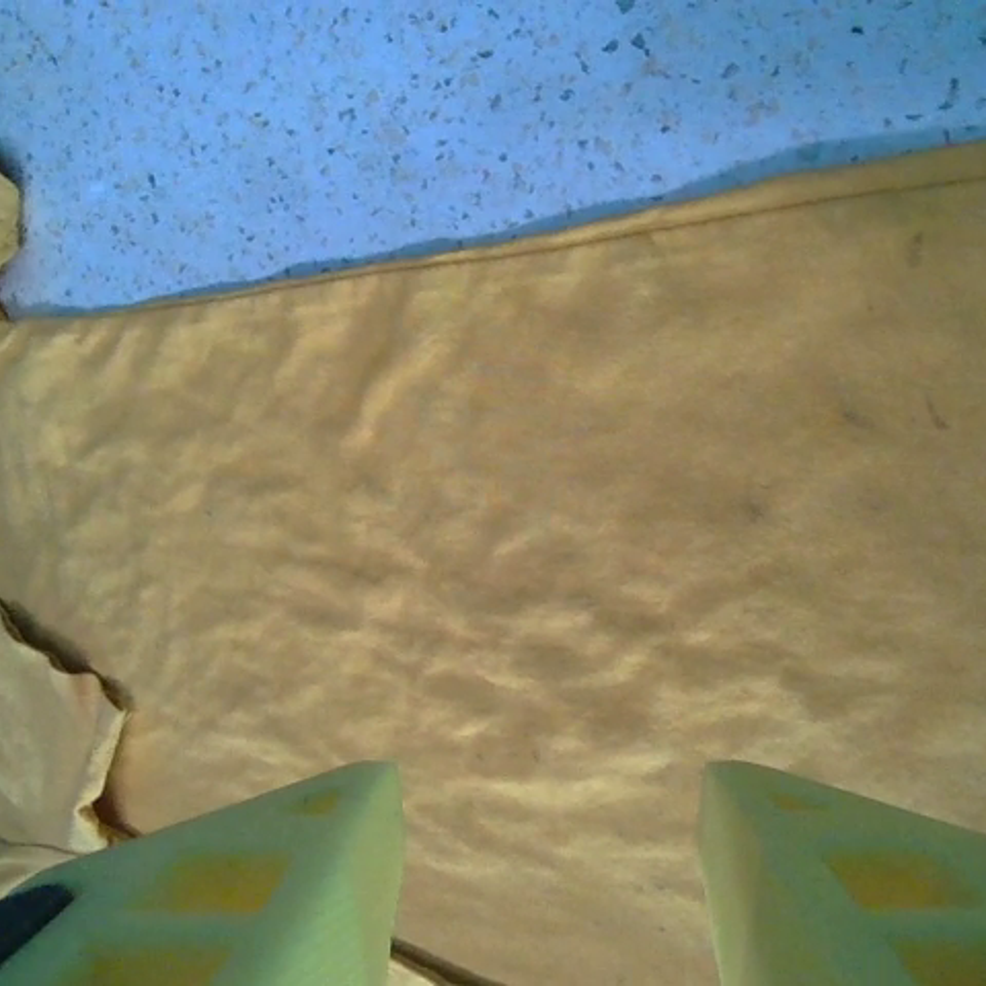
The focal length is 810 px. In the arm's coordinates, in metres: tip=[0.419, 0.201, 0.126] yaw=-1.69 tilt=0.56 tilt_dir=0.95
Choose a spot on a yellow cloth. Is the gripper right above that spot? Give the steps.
Yellow cloth: pixel (795, 473)
Where the gripper would land: (773, 563)
Error right in the image ≈ 0.003 m
Error up in the image ≈ 0.022 m
Image right, in the arm's axes = (cos(yaw), sin(yaw)) = (cos(-1.69), sin(-1.69)) = (-0.119, -0.993)
Image up, in the arm's axes = (-sin(yaw), cos(yaw)) = (0.993, -0.119)
Move = error right × image right + error up × image up = 0.003 × (-0.119, -0.993) + 0.022 × (0.993, -0.119) = (0.021, -0.006) m
Target = tip + move = (0.419, 0.201) + (0.021, -0.006) = (0.440, 0.195) m
Length of the move = √(0.021² + (-0.006)²) = 0.022 m
Lined up (within 0.02 m)? 0.022 ≥ 0.02, so no
